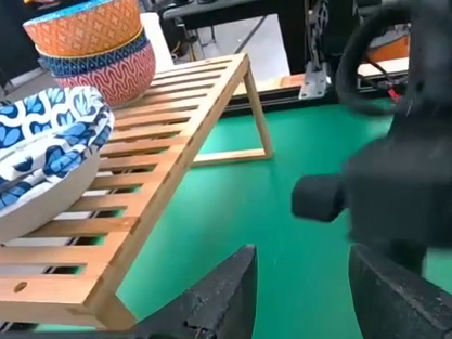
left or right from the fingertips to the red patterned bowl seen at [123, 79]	left
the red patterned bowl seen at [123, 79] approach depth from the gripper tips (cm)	31.7
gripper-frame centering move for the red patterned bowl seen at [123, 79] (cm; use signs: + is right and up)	-17.9, 4.6
